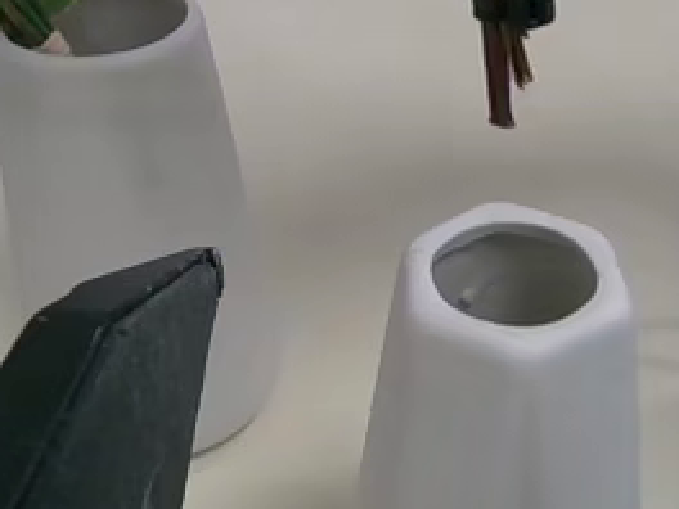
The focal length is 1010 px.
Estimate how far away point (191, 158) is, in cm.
27.4
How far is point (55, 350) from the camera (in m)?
0.07
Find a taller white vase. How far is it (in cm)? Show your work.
Position in the image: (119, 194)
Endpoints: (11, 245), (245, 198)
Apparent size = √((245 − 11)² + (245 − 198)²) = 239 px
Physical size ≈ 6.6 cm
Distance from the camera = focal length × physical size ÷ apparent size = 1010 × 6.6 ÷ 239 = 27.9 cm
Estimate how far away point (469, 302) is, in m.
0.20
